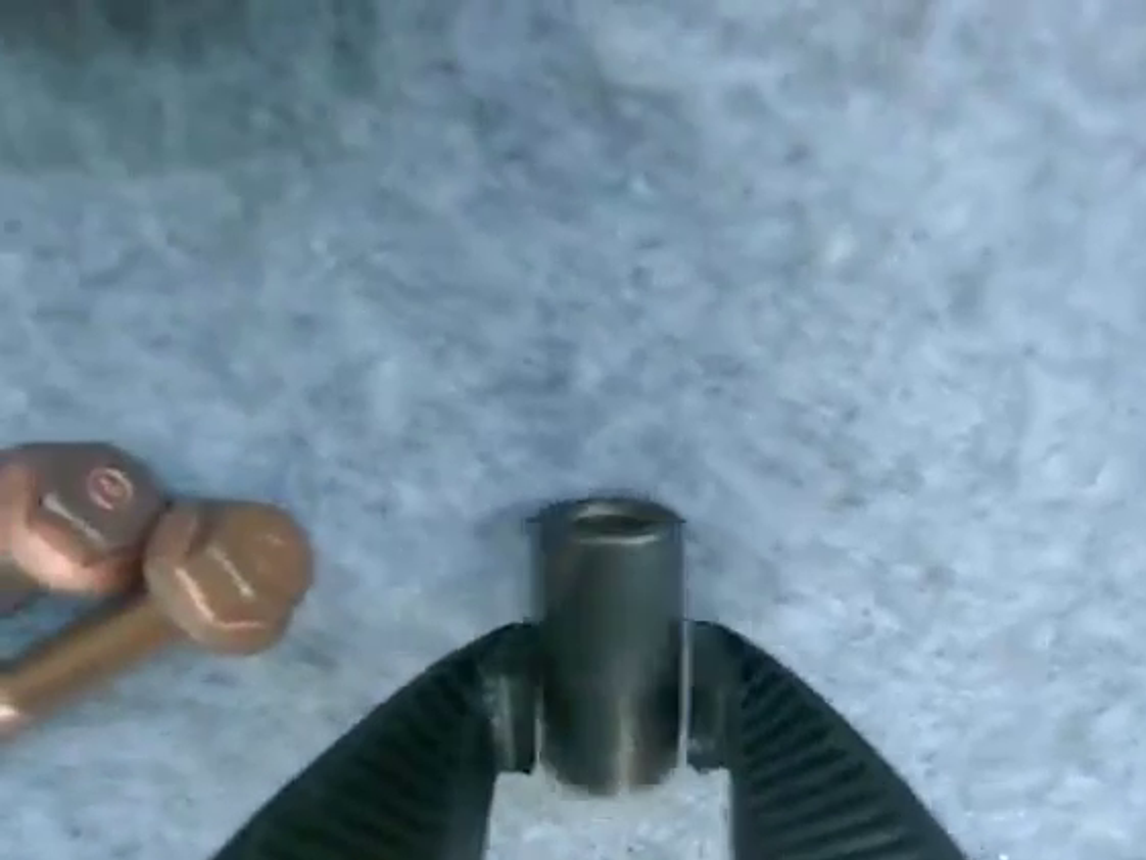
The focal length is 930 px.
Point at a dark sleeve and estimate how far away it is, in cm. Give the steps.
Location: (607, 595)
Edges: (608, 497), (608, 793)
Size in pixels = 793 − 497 = 296 px
Real size ≈ 3.6 cm
Depth = focal length × real size ÷ size in pixels = 930 × 3.6 ÷ 296 = 11.3 cm
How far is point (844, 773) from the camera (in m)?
0.097
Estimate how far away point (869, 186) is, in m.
0.097
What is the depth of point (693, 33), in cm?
9.1
